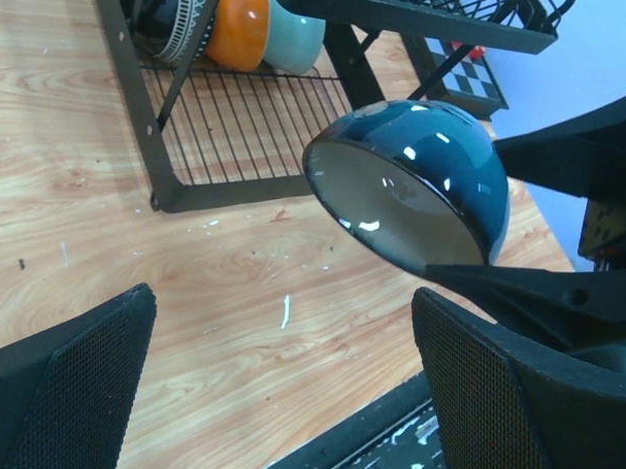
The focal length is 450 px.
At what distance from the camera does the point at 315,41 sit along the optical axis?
464 millimetres

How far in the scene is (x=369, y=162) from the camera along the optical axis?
23.3 centimetres

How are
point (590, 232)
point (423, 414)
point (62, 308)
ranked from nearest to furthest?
point (590, 232)
point (62, 308)
point (423, 414)

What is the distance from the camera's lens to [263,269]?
0.423m

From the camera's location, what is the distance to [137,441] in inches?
12.06

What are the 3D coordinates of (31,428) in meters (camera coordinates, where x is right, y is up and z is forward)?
(-0.049, -0.034, 0.074)

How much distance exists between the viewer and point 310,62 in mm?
486

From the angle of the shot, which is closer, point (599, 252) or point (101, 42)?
point (599, 252)

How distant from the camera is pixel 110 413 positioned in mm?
109

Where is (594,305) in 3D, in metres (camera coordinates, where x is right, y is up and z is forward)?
(0.111, -0.028, 0.181)

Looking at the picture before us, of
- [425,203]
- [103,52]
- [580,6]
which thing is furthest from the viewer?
[580,6]

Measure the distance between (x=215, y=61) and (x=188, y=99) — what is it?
0.069 m

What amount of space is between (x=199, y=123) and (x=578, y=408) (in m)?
0.438

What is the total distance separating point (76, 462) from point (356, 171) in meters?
0.194

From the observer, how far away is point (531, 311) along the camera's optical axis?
22.0cm

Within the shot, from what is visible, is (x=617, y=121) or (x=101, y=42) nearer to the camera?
(x=617, y=121)

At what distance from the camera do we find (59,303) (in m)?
0.314

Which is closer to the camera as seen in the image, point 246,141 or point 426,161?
point 426,161

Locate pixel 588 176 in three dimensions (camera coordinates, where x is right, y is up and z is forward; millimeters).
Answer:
(151, 32, 253)

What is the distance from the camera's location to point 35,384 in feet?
0.247

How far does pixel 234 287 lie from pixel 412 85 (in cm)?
47.9

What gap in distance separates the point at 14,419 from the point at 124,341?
0.159 feet

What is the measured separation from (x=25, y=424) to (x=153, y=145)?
0.314m
